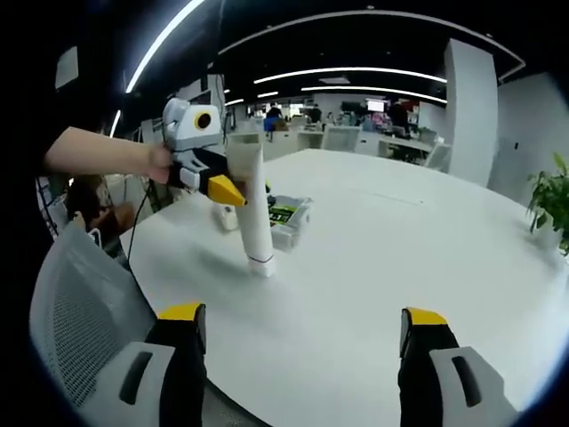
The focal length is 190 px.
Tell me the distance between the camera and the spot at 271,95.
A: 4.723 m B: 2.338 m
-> A: 4.723 m
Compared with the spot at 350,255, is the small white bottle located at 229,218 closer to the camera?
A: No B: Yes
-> A: No
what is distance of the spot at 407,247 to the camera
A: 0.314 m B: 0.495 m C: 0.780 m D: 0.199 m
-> A: 0.314 m
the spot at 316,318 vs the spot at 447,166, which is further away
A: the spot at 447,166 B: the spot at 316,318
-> A: the spot at 447,166
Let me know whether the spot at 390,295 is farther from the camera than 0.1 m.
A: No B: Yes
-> B: Yes
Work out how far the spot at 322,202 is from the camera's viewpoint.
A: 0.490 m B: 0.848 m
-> A: 0.490 m
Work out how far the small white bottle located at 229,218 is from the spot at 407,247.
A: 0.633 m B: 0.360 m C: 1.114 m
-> B: 0.360 m
